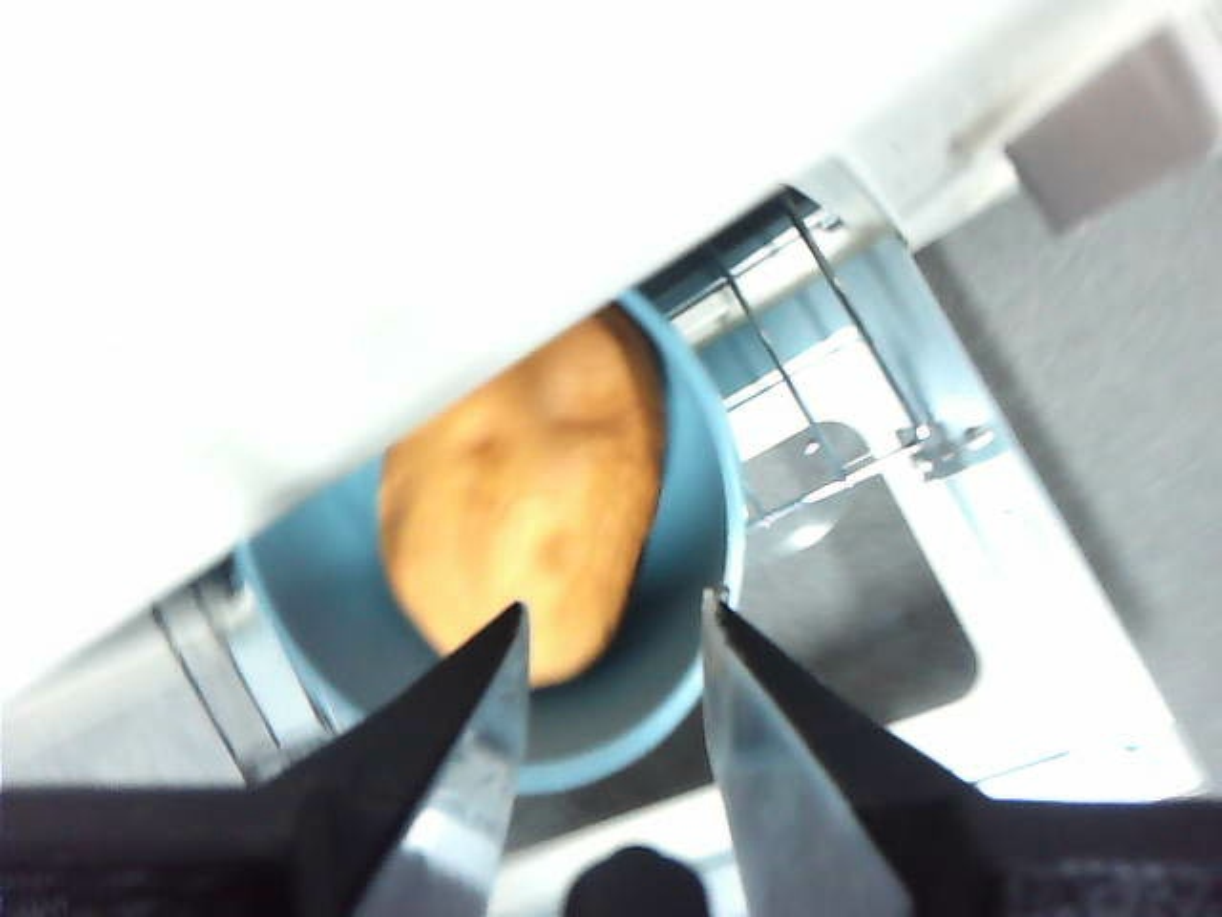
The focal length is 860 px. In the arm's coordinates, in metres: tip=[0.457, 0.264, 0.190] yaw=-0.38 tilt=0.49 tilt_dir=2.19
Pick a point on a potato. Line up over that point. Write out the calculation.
Potato: at (526, 514)
Going straight down, the gripper lands at: (715, 562)
Gap right in the image ~ -0.034 m
Gap up in the image ~ 0.009 m
Image right, in the arm's axes = (cos(yaw), sin(yaw)) = (cos(-0.38), sin(-0.38)) = (0.929, -0.371)
Image up, in the arm's axes = (-sin(yaw), cos(yaw)) = (0.371, 0.929)
Move = gap right * image right + gap up * image up = -0.034 * (0.929, -0.371) + 0.009 * (0.371, 0.929) = (-0.028, 0.021) m
Target = tip + move = (0.457, 0.264) + (-0.028, 0.021) = (0.429, 0.285) m
Length of the move = sqrt((-0.028)**2 + 0.021**2) = 0.035 m
Lined up before moving (within 0.02 m)? 0.035 >= 0.02, so no
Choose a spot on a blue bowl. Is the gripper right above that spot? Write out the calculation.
Blue bowl: at (695, 499)
Going straight down, the gripper lands at: (715, 562)
Gap right in the image ~ -0.009 m
Gap up in the image ~ 0.011 m
Image right, in the arm's axes = (cos(yaw), sin(yaw)) = (cos(-0.38), sin(-0.38)) = (0.929, -0.371)
Image up, in the arm's axes = (-sin(yaw), cos(yaw)) = (0.371, 0.929)
Move = gap right * image right + gap up * image up = -0.009 * (0.929, -0.371) + 0.011 * (0.371, 0.929) = (-0.004, 0.014) m
Target = tip + move = (0.457, 0.264) + (-0.004, 0.014) = (0.453, 0.278) m
Length of the move = sqrt((-0.004)**2 + 0.014**2) = 0.015 m
Lined up (within 0.02 m)? 0.015 < 0.02, so yes
